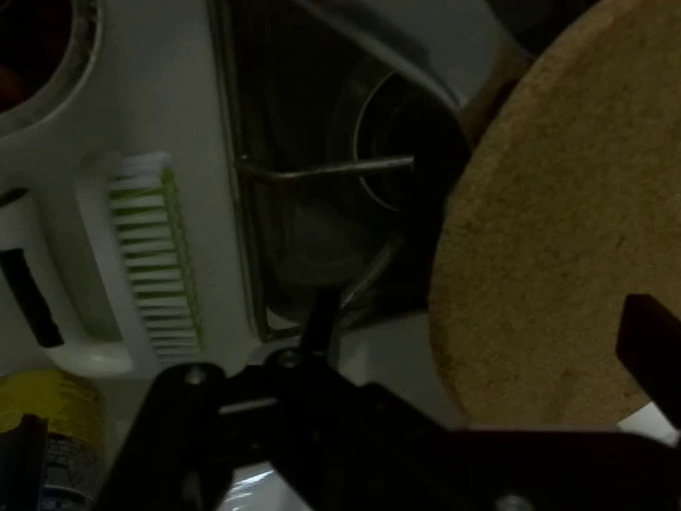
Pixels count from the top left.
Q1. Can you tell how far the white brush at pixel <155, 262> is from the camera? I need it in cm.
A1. The white brush at pixel <155, 262> sits about 21.0 centimetres away.

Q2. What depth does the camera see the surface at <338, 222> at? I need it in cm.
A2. Depth: 29.1 centimetres.

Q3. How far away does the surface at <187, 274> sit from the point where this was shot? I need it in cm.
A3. 22.1 centimetres.

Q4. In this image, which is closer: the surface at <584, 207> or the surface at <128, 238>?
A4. The closer one is the surface at <584, 207>.

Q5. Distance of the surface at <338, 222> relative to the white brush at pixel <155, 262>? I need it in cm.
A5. Straight line: 11.0 centimetres.

